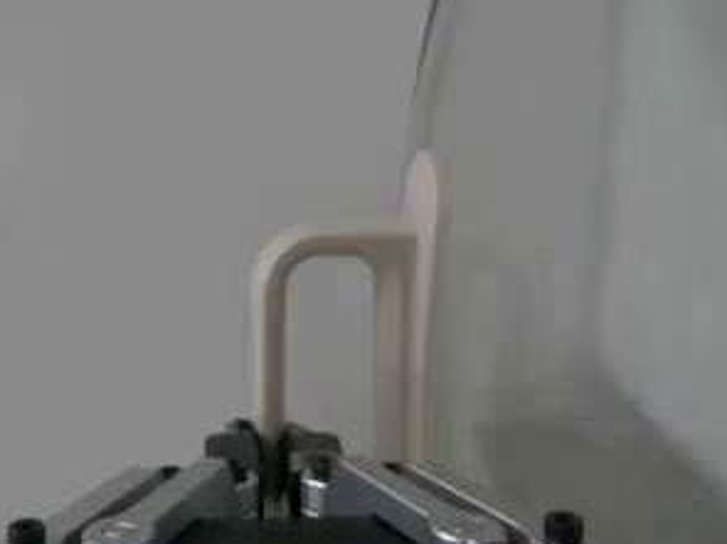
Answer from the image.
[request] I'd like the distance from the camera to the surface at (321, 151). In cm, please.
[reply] 55.9 centimetres
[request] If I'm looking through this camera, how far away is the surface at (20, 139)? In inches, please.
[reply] 21.1 inches
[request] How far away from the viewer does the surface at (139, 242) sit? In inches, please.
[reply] 22.1 inches
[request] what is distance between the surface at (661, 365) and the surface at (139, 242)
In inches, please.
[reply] 13.5 inches
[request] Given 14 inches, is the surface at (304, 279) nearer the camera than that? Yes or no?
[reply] No
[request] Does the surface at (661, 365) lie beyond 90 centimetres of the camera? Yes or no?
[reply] No
